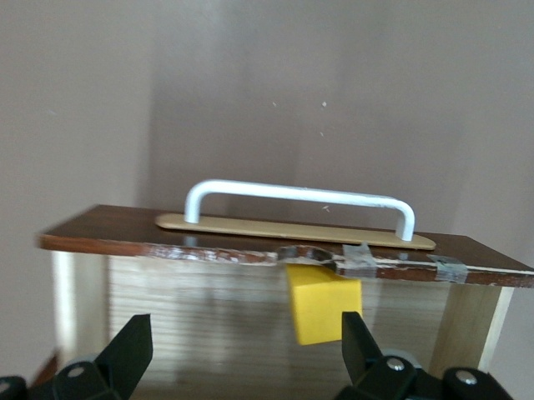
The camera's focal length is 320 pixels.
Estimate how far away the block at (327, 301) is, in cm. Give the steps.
Actual size: about 5.0 cm
Edges: (290, 305), (362, 298)
Apparent size = sqrt((362 - 290)^2 + (305 - 298)^2) = 72 px
Distance = focal length * actual size / apparent size = 320 * 5.0 / 72 = 22.2 cm
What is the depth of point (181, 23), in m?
0.32
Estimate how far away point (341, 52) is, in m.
0.34
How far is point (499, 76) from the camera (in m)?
0.36
